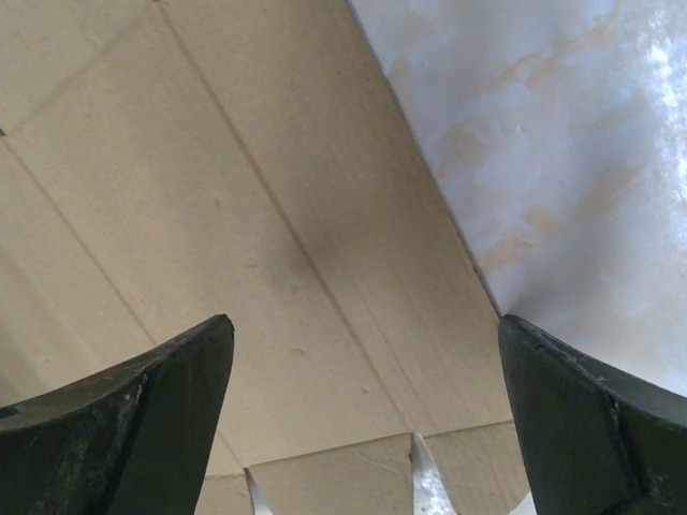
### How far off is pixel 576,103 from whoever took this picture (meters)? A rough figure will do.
0.12 meters.

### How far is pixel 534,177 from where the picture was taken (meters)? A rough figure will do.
0.13 meters.

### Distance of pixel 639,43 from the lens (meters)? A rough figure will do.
0.11 meters.

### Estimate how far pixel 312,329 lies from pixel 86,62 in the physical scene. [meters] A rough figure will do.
0.12 meters.

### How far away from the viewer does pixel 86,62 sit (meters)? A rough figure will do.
0.17 meters.

